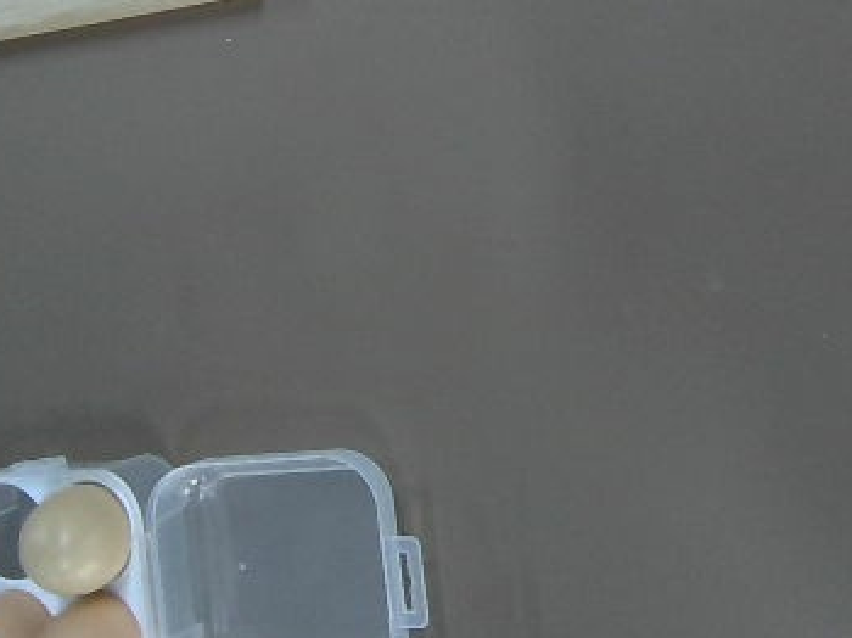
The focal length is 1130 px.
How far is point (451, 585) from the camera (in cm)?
45.6
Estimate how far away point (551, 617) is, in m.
0.44
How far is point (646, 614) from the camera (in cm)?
43.3
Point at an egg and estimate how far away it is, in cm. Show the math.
Location: (79, 532)
Endpoints: (75, 485), (75, 592)
Span in pixels = 592 − 485 = 107 px
True span ≈ 4.1 cm
Distance from the camera = focal length × true span / span in pixels = 1130 × 4.1 / 107 = 43.3 cm
